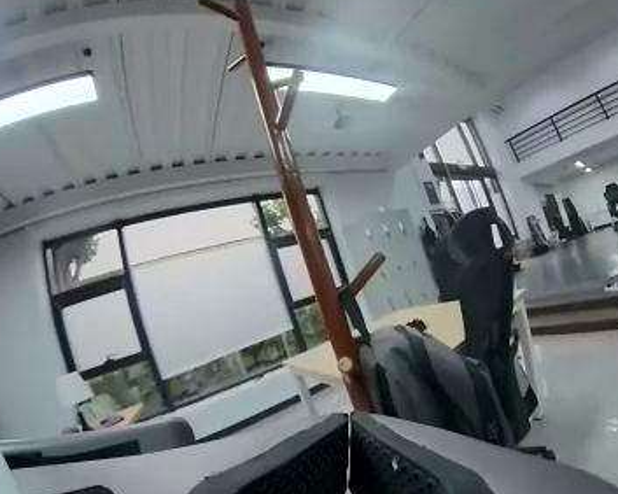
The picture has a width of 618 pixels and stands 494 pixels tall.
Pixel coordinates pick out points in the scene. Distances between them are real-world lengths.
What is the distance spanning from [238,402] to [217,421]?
307 mm

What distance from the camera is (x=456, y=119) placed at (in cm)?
304.7

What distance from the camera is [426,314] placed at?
127.8cm

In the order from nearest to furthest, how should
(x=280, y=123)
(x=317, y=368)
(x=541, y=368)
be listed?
(x=280, y=123) → (x=317, y=368) → (x=541, y=368)

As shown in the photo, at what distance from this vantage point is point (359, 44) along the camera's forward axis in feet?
5.609

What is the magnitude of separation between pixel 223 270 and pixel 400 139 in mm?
2926

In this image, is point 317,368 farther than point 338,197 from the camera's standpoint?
No

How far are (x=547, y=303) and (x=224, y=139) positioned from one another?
3.576 m

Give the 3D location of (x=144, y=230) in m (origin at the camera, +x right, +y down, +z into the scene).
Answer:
(-1.834, -0.224, 2.800)

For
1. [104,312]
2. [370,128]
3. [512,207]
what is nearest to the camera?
[104,312]

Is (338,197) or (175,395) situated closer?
(175,395)

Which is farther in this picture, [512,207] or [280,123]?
[512,207]

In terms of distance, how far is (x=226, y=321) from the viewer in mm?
2886

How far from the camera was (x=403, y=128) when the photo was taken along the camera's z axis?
10.649ft

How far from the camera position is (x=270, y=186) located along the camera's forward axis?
10.945 ft

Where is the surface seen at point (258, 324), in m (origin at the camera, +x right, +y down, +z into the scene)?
(-0.607, 0.896, 2.995)

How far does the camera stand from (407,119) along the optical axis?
3.046 metres

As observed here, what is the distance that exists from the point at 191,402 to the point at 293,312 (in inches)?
60.82

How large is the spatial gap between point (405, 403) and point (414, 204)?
4228 millimetres

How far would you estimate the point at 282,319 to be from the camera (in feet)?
10.168

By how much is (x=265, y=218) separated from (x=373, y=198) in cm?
158.8

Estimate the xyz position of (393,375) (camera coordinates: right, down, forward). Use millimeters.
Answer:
(100, 155, 282)

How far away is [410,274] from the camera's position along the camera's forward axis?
3095mm
